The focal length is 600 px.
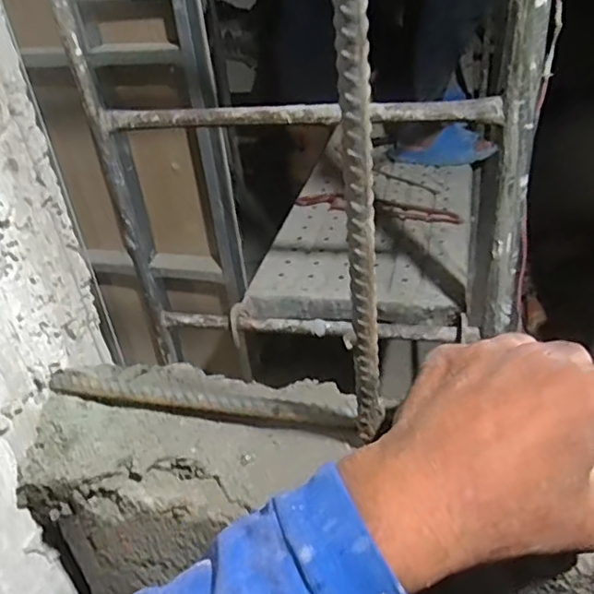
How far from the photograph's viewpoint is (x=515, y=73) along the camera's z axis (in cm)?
71.9

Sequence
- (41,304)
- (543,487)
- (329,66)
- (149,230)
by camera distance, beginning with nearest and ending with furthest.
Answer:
(543,487)
(41,304)
(149,230)
(329,66)

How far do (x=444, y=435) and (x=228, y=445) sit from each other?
129 mm

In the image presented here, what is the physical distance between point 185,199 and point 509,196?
1.099 metres

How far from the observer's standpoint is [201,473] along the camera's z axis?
306 millimetres

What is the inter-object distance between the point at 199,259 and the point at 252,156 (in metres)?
1.284

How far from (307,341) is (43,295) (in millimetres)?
731

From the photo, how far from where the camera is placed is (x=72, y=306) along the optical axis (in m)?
0.353

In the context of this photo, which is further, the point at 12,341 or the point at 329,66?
the point at 329,66

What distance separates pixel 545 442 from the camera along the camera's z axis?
218 mm

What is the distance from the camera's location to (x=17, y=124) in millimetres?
301

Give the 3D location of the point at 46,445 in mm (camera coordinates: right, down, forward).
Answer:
(-138, 82, 329)

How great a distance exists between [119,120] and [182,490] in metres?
0.720

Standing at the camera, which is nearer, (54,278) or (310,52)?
(54,278)

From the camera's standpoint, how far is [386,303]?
1.070 m

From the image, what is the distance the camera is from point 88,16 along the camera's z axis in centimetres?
146.3

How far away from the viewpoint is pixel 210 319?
1.094m

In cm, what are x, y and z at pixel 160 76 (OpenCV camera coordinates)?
(-34.0, -54.8, 147.8)

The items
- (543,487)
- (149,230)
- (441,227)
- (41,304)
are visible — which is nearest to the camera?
(543,487)

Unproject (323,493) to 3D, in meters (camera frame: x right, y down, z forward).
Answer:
(0.010, 0.075, 0.229)

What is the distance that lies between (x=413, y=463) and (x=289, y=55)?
2094 millimetres

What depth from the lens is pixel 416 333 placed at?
0.995 meters

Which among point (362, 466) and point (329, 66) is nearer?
point (362, 466)
